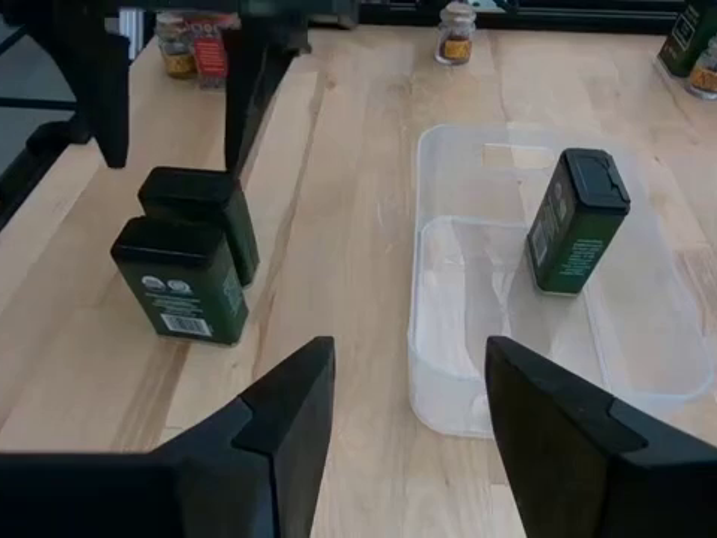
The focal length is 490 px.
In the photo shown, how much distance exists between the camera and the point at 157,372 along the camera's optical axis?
302 mm

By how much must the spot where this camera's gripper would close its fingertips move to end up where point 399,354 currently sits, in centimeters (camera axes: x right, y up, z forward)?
(1.5, -3.6, 20.1)

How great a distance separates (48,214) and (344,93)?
0.996 feet

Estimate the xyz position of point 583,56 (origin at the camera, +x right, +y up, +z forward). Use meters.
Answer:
(0.267, 0.253, 0.567)

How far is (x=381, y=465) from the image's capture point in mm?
265

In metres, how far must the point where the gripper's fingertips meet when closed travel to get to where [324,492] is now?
0.180

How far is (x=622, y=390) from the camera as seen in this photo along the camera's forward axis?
29.2 cm

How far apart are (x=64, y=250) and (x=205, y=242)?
178 millimetres

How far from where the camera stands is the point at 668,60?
540mm

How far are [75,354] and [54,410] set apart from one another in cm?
3.8

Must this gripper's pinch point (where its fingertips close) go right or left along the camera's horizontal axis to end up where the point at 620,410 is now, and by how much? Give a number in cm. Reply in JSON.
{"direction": "right", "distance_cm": 2.7}

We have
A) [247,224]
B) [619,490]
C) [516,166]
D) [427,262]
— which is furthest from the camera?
[516,166]

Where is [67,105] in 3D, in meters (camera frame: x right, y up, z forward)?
(-1.262, 0.710, 2.093)

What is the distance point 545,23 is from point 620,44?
9.4cm

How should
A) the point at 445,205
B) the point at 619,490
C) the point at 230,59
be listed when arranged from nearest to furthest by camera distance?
the point at 619,490 → the point at 230,59 → the point at 445,205

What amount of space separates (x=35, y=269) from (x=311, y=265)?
20.5 centimetres

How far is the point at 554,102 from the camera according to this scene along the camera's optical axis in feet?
1.650

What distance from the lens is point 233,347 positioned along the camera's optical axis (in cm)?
31.4

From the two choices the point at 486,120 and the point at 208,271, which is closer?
the point at 208,271

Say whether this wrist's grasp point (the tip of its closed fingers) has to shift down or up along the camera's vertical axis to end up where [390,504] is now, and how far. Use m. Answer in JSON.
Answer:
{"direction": "down", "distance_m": 0.105}

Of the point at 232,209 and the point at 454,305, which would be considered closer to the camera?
the point at 232,209

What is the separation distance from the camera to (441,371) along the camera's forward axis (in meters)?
0.302

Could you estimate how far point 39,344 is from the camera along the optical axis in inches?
12.42

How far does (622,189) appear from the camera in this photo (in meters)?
0.282

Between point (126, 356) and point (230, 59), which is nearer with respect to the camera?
point (230, 59)

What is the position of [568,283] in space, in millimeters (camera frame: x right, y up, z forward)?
(143, -10, 326)

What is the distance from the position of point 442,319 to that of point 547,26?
0.480 meters
